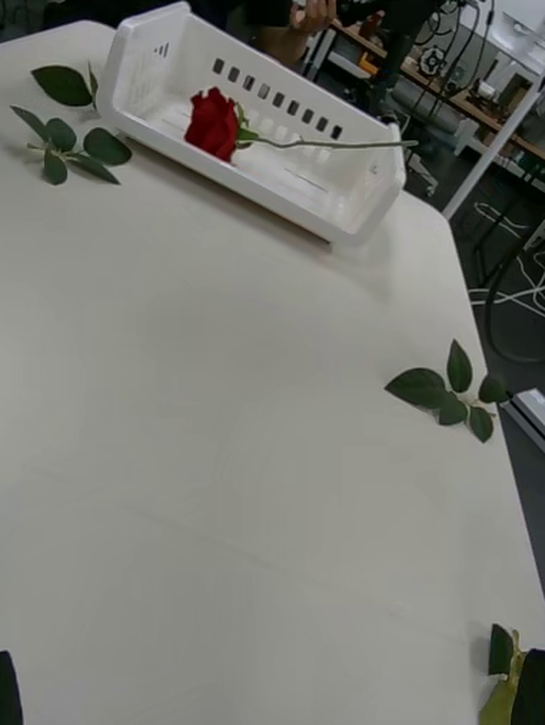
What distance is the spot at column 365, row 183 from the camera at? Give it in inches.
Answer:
32.2 in
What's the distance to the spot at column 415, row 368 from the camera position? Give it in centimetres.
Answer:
58.5 cm
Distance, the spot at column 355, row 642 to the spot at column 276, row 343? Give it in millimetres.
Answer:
277 mm
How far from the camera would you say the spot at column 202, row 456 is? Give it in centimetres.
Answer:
39.5 cm
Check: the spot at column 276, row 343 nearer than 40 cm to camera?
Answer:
no
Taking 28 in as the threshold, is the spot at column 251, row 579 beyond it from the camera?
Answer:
no
